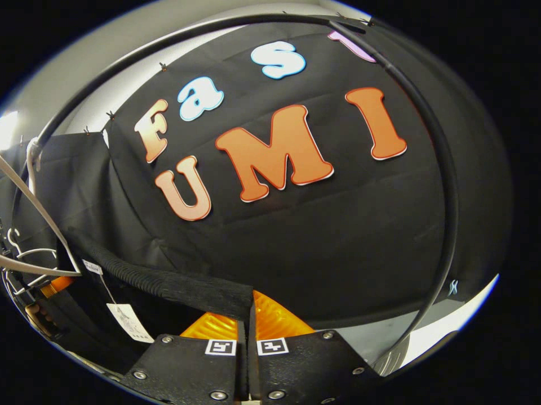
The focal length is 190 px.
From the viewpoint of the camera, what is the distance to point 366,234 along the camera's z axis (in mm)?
683

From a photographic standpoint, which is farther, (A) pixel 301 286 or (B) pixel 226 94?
(A) pixel 301 286

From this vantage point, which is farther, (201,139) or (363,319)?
(363,319)

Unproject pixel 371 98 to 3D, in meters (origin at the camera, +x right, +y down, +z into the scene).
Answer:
(0.407, -0.446, 0.497)

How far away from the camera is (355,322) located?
87.7cm

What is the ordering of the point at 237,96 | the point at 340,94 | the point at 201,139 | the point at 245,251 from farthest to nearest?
1. the point at 245,251
2. the point at 201,139
3. the point at 237,96
4. the point at 340,94

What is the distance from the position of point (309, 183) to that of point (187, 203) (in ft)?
1.902

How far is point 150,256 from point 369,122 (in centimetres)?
139.9

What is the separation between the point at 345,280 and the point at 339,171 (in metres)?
0.612

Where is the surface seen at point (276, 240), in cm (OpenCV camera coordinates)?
(3.2, 19.0, 78.3)

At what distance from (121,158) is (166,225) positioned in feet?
2.128

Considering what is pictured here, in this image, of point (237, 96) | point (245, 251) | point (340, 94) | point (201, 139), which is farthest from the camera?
point (245, 251)

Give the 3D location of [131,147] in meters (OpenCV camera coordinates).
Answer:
(-0.861, -0.411, 0.839)

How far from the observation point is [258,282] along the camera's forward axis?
3.005ft

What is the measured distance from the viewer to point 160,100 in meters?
0.700

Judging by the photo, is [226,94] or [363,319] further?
[363,319]

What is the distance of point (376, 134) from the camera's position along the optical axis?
54.5 cm

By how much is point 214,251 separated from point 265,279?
12.84 inches

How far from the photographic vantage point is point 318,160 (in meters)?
0.617

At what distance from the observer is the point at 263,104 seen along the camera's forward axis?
0.600 metres

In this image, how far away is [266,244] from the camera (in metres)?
0.803

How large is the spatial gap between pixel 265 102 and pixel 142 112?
771 millimetres

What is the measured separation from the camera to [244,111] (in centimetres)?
62.4
